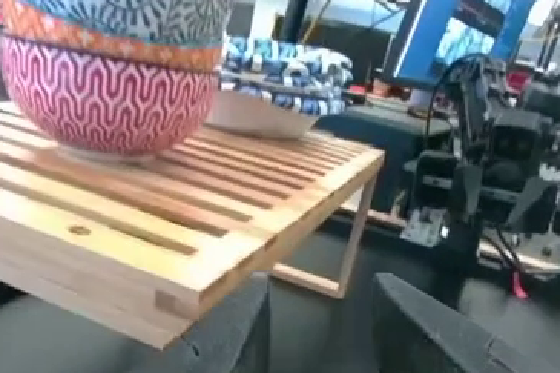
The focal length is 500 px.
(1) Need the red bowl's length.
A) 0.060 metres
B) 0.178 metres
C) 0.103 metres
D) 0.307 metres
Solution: C
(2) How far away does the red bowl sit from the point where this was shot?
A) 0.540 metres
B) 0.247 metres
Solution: B
